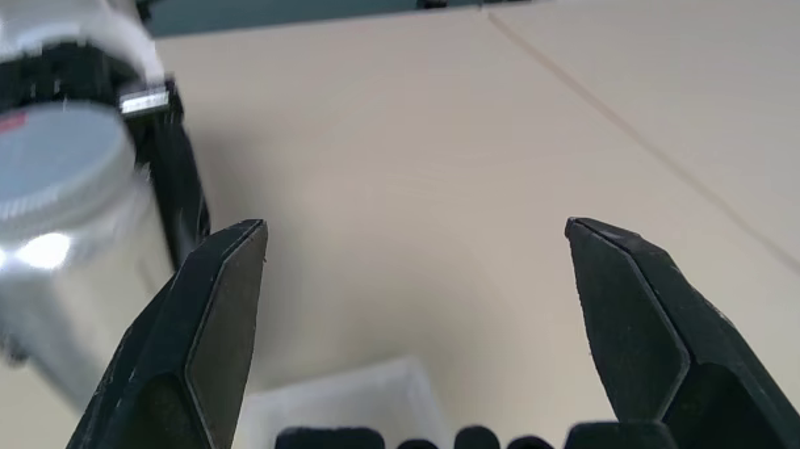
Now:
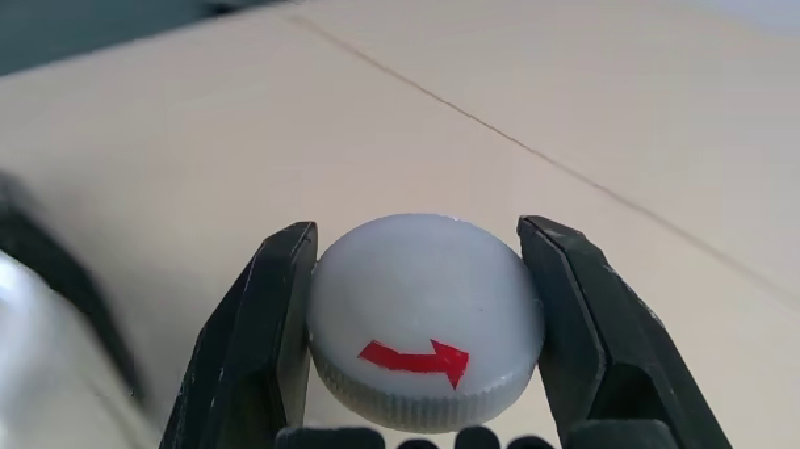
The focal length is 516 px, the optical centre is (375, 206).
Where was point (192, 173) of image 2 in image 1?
[357, 139]
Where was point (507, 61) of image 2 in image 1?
[711, 97]
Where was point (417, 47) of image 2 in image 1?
[610, 67]
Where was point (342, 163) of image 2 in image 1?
[497, 161]
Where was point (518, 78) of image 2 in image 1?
[718, 117]
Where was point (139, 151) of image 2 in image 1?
[320, 111]
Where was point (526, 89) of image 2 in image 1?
[724, 131]
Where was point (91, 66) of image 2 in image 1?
[302, 34]
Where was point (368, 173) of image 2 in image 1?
[520, 176]
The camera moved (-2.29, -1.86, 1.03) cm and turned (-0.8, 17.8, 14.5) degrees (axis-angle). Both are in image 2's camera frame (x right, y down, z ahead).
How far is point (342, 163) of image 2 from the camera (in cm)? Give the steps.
In image 1: (497, 161)
Lens distortion: small
Corrected for the turn = (497, 161) rotated by (0.8, -17.8, -14.5) degrees = (320, 146)
Parallax in x = 320 - 342 = -22 px
Pixels from centre = 320 - 375 = -55 px
Depth = (focal length * move right - pixels from centre * move ahead) / parallax = (516 * (-2.29) - (-55) * 1.03) / (-22) = (-1181.64 - (-56.65)) / (-22) = -1124.99 / (-22) = 51.1 cm
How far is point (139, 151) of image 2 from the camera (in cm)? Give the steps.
In image 1: (320, 111)
Lens distortion: small
Corrected for the turn = (320, 111) rotated by (0.8, -17.8, -14.5) degrees = (122, 134)
Parallax in x = 122 - 139 = -17 px
Pixels from centre = 122 - 375 = -253 px
Depth = (focal length * move right - pixels from centre * move ahead) / parallax = (516 * (-2.29) - (-253) * 1.03) / (-17) = (-1181.64 - (-260.59)) / (-17) = -921.05 / (-17) = 54.2 cm
